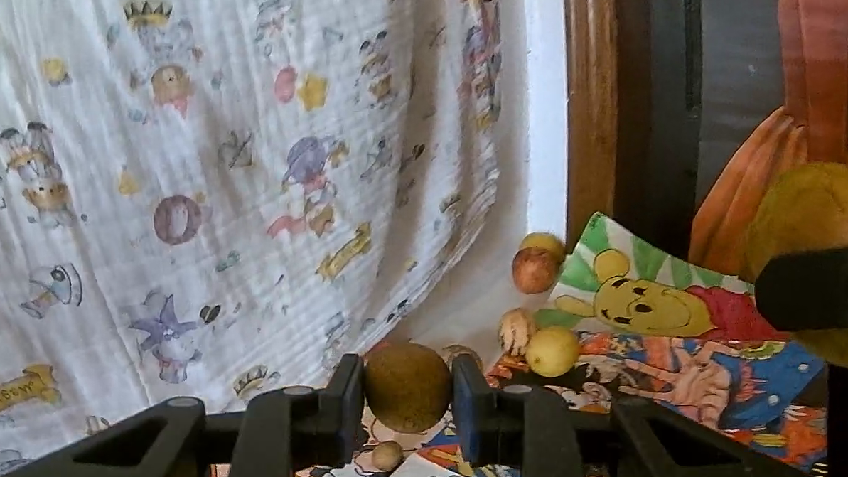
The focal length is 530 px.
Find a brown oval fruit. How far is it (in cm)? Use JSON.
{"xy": [408, 387], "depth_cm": 13.9}
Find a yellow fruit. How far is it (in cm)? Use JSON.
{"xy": [538, 239], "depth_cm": 78.7}
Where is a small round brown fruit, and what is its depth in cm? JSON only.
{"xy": [388, 457], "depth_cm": 42.6}
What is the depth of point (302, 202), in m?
0.430
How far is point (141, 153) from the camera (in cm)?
31.7
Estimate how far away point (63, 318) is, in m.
0.291
